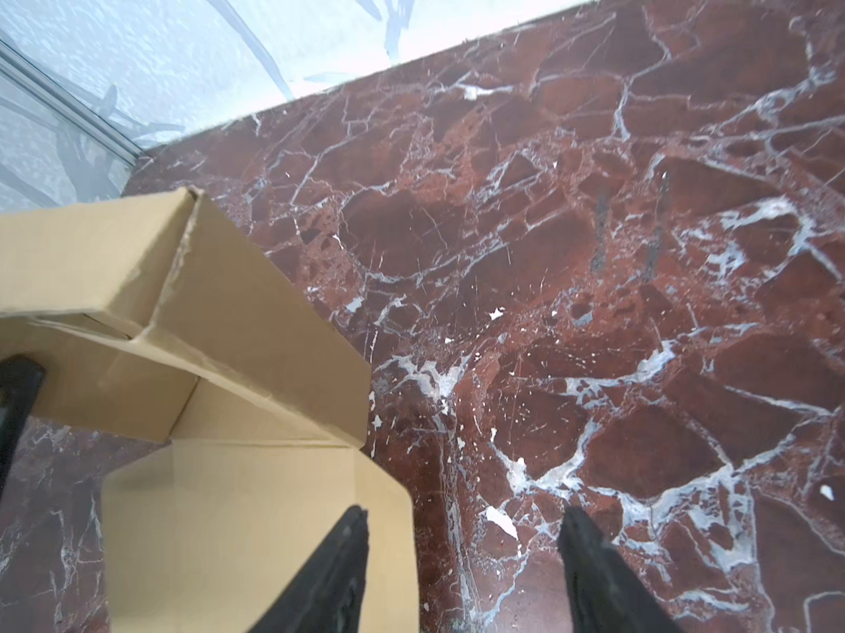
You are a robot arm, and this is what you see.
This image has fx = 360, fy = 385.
> Tell the distance of the fingers tips to the cardboard box at (174, 337). (in meters)
0.099
